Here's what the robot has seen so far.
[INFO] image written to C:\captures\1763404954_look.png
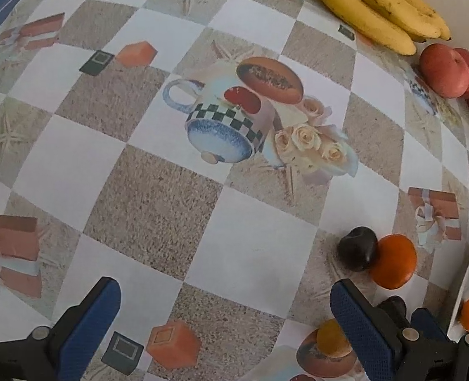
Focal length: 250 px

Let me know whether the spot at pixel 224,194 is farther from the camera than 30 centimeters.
no
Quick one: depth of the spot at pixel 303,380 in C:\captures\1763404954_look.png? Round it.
13 centimeters
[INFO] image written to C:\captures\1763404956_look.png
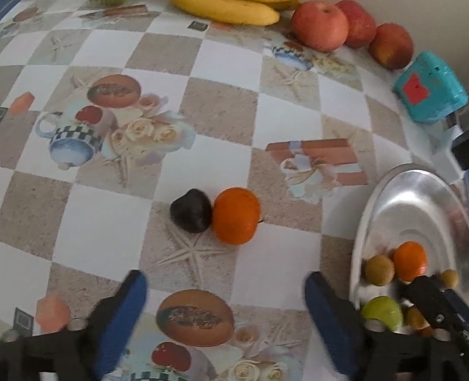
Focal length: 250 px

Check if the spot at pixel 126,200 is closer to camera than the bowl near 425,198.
yes
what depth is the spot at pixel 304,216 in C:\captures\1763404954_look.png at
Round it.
16 centimeters
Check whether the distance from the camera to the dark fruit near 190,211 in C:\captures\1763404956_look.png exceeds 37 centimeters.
no
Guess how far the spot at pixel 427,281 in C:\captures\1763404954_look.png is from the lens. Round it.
17 centimeters
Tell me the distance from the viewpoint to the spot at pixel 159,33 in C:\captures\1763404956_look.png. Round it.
23 centimeters
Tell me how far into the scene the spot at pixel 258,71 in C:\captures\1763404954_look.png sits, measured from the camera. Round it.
18 centimeters
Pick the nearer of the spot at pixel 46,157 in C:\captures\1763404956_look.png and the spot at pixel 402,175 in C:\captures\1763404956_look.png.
the spot at pixel 46,157 in C:\captures\1763404956_look.png
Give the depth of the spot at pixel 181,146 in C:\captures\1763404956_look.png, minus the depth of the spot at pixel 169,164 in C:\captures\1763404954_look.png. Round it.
4 centimeters
